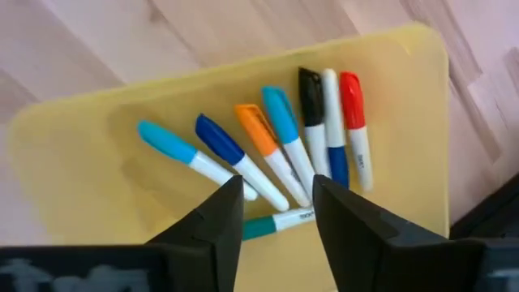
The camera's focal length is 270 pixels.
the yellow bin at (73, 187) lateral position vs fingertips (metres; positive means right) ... -0.135
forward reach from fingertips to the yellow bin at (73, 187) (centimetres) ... 6.0
